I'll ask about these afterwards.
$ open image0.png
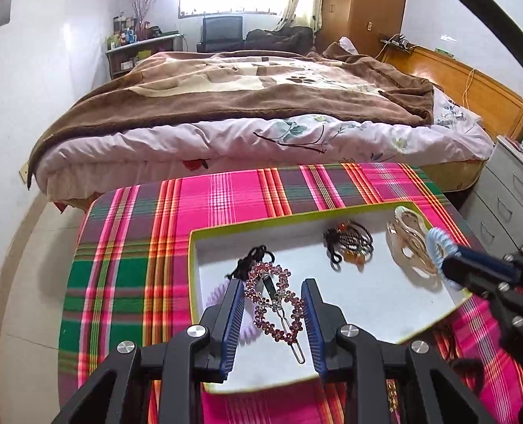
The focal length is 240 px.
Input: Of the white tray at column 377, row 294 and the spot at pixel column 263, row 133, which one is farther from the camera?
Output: the spot at pixel column 263, row 133
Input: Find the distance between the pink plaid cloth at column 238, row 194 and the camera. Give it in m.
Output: about 0.317 m
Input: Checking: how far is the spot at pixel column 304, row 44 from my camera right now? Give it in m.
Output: about 1.960 m
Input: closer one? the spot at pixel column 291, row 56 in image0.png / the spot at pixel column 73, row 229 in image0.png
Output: the spot at pixel column 73, row 229 in image0.png
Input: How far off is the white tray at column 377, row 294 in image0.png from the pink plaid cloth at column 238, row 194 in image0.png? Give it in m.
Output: about 0.212 m
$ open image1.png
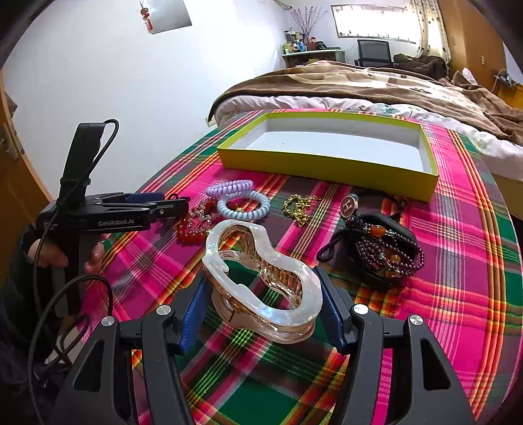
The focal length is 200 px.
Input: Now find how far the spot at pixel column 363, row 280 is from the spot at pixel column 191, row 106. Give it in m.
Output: about 1.670 m
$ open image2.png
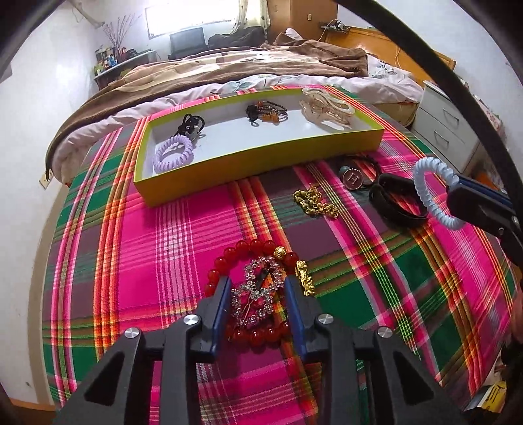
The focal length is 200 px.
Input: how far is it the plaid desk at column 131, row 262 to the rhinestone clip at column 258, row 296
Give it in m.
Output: about 0.108 m
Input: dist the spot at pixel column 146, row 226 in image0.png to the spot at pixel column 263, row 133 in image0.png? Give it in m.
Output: about 0.400 m
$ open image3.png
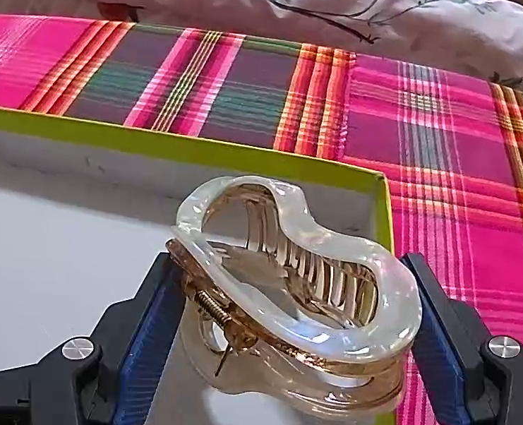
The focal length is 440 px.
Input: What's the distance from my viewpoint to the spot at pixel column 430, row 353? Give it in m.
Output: about 0.087 m
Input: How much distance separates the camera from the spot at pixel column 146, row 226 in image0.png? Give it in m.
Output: about 0.271 m
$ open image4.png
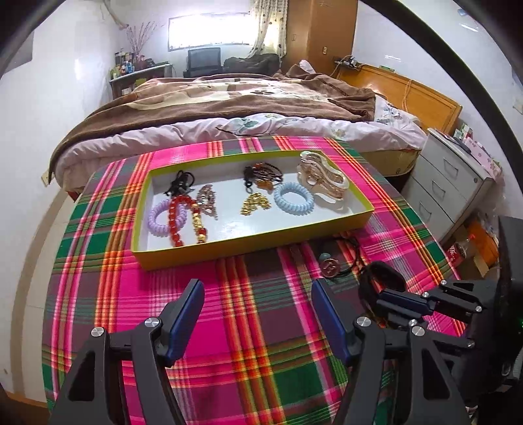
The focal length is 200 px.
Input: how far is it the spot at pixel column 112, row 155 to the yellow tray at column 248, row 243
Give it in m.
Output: about 0.646 m
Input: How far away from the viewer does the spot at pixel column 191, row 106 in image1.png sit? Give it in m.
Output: about 1.357 m
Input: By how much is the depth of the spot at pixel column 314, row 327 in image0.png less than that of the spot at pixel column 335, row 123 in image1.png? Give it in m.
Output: 0.208 m
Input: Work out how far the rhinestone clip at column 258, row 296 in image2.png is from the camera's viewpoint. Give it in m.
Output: about 0.122 m
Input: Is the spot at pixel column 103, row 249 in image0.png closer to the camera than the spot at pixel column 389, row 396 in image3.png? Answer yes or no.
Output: no
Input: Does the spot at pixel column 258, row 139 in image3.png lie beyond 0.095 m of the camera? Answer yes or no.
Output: yes
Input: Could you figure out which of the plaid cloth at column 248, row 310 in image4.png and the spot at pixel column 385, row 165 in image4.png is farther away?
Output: the spot at pixel column 385, row 165 in image4.png
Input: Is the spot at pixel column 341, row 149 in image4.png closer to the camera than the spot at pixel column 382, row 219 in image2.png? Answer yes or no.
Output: no
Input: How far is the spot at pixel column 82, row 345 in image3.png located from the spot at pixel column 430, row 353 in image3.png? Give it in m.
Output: about 0.073 m
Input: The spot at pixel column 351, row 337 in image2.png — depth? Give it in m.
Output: about 0.065 m
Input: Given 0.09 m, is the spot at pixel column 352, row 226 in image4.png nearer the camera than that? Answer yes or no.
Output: no
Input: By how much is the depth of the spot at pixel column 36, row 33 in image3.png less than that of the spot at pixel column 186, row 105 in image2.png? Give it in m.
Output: 0.069 m
